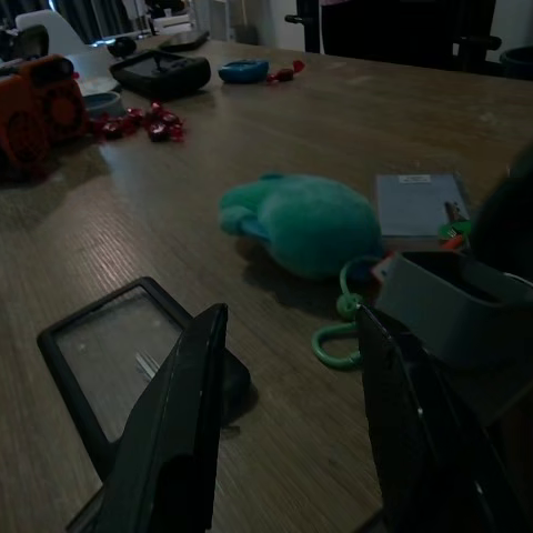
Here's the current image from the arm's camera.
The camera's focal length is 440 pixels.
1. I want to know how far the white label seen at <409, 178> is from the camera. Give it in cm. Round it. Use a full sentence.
From where the picture was taken, the white label seen at <409, 178> is about 33 cm away.
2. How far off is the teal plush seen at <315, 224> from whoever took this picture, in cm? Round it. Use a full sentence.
Along the camera's viewing axis, the teal plush seen at <315, 224> is 22 cm out.
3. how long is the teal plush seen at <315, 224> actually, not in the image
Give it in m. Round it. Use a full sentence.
Judging from the image, the teal plush seen at <315, 224> is about 0.09 m long.
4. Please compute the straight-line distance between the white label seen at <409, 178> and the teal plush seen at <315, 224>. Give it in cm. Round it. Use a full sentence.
The real-world distance between the white label seen at <409, 178> and the teal plush seen at <315, 224> is approximately 14 cm.
